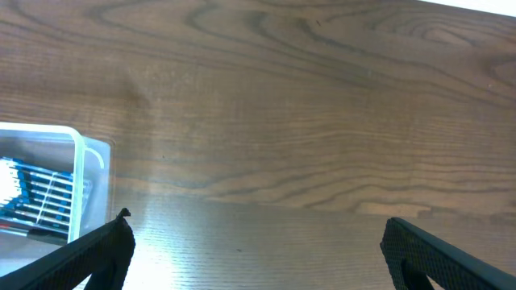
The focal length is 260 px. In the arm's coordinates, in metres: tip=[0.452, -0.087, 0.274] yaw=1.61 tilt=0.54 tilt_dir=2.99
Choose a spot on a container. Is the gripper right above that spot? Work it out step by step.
Container: pixel (51, 146)
Where the gripper would land: (233, 188)
Offset right in the image ~ -0.248 m
Offset up in the image ~ 0.056 m
Image right, in the arm's axes = (cos(yaw), sin(yaw)) = (cos(1.61), sin(1.61)) = (-0.039, 0.999)
Image up, in the arm's axes = (-sin(yaw), cos(yaw)) = (-0.999, -0.039)
Move = offset right * image right + offset up * image up = -0.248 * (-0.039, 0.999) + 0.056 * (-0.999, -0.039) = (-0.046, -0.250) m
Target = tip + move = (0.452, -0.087) + (-0.046, -0.250) = (0.406, -0.337) m
Length of the move = sqrt((-0.046)**2 + (-0.250)**2) = 0.254 m
Lined up (within 0.02 m)? 0.254 >= 0.02, so no
